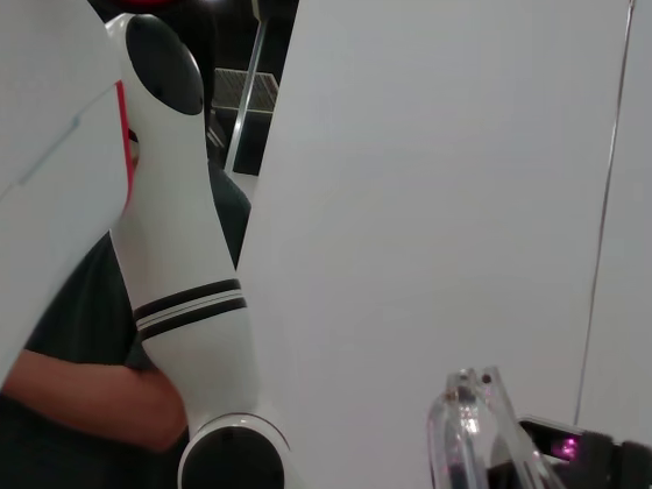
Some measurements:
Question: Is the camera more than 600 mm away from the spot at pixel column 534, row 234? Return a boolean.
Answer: true

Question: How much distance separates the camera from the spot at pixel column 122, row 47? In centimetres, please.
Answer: The spot at pixel column 122, row 47 sits about 39.3 cm away.

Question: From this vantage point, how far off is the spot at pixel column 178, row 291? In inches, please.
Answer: About 16.3 in from the camera.

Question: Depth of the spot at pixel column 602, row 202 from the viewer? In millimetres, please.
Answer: 772 mm or so.

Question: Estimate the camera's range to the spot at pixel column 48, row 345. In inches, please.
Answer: Roughly 33.7 in.

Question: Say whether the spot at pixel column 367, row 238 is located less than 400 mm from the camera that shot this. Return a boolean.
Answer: false

